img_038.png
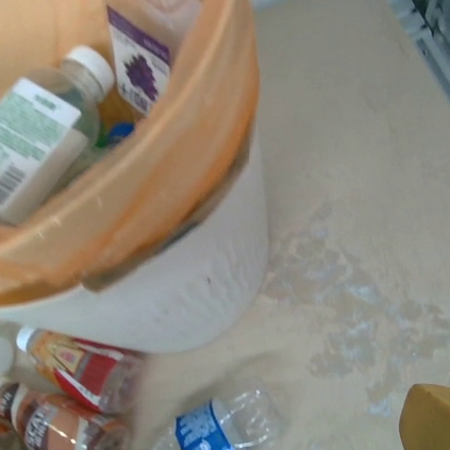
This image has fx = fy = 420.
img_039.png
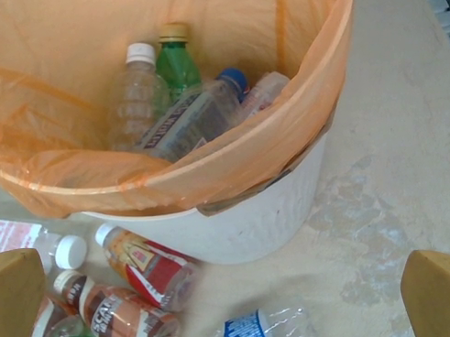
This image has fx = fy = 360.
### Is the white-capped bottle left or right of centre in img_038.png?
left

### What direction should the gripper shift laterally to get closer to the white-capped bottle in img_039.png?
left

